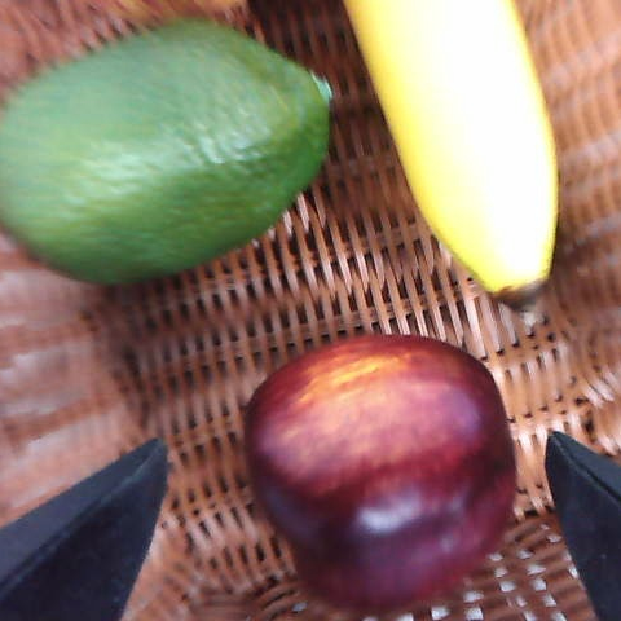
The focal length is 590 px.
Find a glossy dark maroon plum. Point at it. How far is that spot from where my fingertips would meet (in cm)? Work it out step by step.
Where the fingertips would meet: pixel (364, 452), depth ≈ 12.3 cm
Glossy dark maroon plum: pixel (382, 470), depth ≈ 12.4 cm
Ahead = object depth − fingertip depth = 12.4 − 12.3 = 0.1 cm
Right of the fingertips ≈ 0.4 cm
Down from the fingertips ≈ 0.4 cm
Distance = √(ahead² + right² + down²) = √(0.1² + 0.4² + 0.4²) = 0.6 cm
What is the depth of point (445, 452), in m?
0.13
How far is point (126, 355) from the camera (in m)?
0.18
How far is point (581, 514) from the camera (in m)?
0.10
